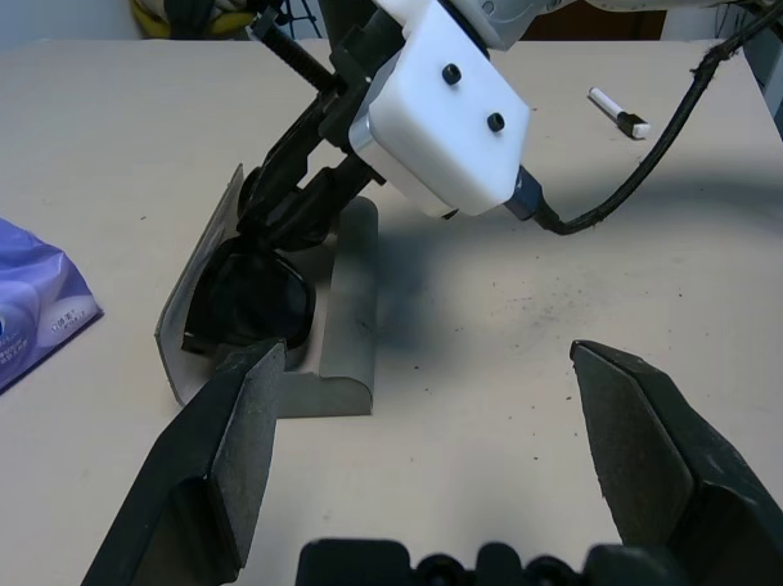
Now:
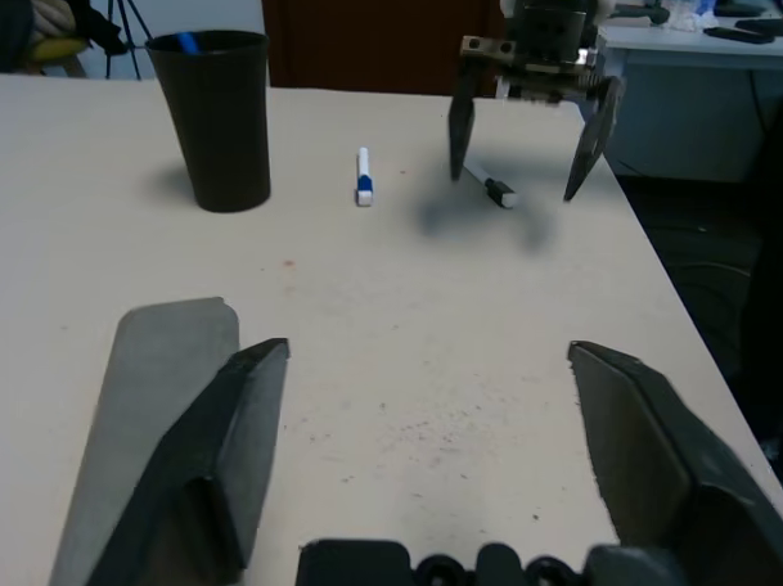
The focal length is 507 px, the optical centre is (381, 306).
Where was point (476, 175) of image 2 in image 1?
[606, 108]
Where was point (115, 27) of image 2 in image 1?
[279, 0]
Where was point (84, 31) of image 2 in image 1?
[253, 5]
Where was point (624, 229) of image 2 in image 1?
[765, 157]
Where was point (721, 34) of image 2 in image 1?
out of view
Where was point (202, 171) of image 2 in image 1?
hidden
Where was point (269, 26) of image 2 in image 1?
out of view
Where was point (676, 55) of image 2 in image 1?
out of view
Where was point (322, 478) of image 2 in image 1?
[438, 328]
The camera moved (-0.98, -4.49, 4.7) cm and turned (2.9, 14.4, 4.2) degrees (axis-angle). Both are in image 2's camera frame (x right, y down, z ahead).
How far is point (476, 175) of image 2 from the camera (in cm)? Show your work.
In image 1: (606, 108)
Lens distortion: small
Without the rotation = (606, 108) rotated by (-2.9, -14.4, -4.2) degrees = (451, 140)
Disparity in y = 140 - 175 = -35 px
Pixels from centre = 140 - 306 = -166 px
Depth = (focal length * move down - pixels from centre * move ahead) / disparity = (507 * (-4.49) - (-166) * 4.7) / (-35) = (-2276.43 - (-780.2)) / (-35) = -1496.23 / (-35) = 42.7 cm
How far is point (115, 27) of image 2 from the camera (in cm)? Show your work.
In image 1: (279, 0)
Lens distortion: small
Without the rotation = (279, 0) rotated by (-2.9, -14.4, -4.2) degrees = (118, 21)
Disparity in y = 21 - 27 = -6 px, too small to triangulate
Estimated depth ~ 143.1 cm
